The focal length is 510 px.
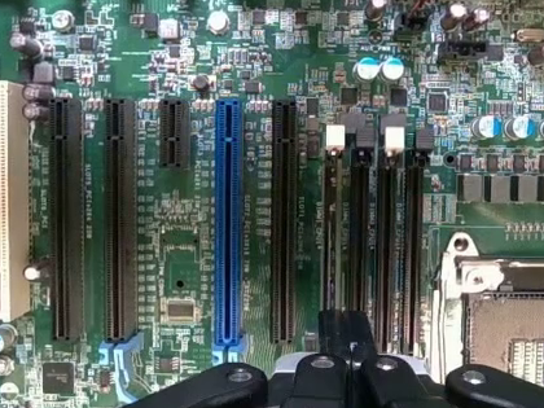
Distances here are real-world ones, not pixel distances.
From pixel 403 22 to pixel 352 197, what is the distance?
2.58 inches

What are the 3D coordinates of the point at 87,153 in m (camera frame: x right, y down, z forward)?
(-0.070, -0.019, 0.198)

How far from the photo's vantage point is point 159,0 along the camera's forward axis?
192mm

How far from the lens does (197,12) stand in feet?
0.628

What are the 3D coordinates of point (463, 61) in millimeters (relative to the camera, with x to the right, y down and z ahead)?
(73, -54, 187)

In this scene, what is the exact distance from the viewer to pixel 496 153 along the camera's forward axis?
189 mm

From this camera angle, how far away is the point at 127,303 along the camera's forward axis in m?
0.196

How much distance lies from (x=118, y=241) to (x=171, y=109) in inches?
2.06

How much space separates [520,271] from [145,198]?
14.7cm

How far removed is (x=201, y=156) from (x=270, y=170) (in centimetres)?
2.7

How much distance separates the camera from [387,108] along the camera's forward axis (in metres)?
0.190

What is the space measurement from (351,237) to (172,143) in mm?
75

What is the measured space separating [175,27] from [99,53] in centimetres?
3.1

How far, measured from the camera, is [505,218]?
0.626 feet

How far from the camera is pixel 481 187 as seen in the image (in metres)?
0.185

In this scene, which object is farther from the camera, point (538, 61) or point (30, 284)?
point (30, 284)

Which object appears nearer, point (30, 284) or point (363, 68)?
point (363, 68)

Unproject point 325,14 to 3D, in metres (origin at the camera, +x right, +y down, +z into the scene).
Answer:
(0.020, -0.072, 0.189)

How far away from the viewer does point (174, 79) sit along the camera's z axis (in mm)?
194

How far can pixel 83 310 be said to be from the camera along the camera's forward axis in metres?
0.202
